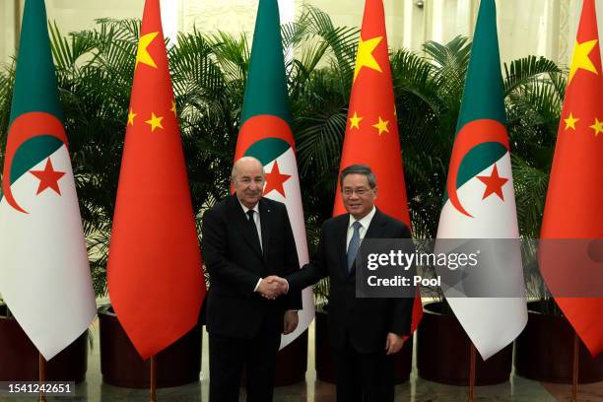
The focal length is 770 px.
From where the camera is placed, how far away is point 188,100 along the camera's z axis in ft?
17.5

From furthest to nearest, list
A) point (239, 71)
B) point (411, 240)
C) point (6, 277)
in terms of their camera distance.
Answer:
point (239, 71)
point (6, 277)
point (411, 240)

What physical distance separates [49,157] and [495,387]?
3292 millimetres

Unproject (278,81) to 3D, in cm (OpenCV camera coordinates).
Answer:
(-14, -73, 473)

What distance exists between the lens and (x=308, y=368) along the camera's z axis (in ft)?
19.2

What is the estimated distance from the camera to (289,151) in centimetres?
473

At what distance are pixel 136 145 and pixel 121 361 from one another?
151cm

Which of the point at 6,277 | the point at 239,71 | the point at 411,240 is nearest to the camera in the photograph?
the point at 411,240

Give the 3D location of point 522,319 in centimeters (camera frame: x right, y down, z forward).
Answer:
(136, 73, 473)

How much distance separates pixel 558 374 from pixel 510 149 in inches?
64.1

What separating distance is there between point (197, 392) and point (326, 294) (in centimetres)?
111

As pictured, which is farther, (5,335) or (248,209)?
(5,335)

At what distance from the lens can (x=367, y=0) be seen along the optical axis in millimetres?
4844

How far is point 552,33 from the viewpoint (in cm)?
818

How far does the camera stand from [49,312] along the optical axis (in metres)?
4.45

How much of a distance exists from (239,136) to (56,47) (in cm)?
149

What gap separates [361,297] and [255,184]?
0.72 metres

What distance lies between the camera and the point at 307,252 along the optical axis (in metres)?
4.81

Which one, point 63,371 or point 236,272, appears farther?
point 63,371

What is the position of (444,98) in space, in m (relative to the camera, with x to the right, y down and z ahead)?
(1.00, -0.72, 5.40)

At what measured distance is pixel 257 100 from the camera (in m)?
4.70

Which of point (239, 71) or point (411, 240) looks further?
point (239, 71)

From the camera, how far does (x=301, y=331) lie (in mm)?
4801
